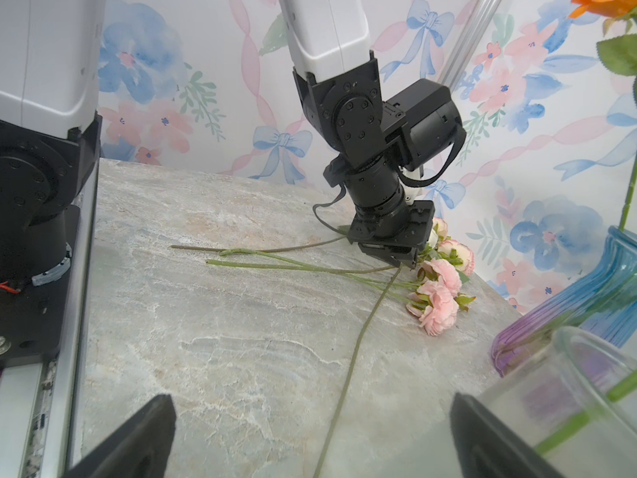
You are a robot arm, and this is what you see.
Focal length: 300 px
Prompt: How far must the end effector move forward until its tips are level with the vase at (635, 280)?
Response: Roughly 20.2 cm.

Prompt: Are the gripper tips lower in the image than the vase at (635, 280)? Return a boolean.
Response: True.

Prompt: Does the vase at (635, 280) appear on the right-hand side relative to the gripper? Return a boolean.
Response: true

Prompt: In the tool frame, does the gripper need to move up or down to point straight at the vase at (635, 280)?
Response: Down.

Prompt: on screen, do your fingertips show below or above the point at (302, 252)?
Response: Below.

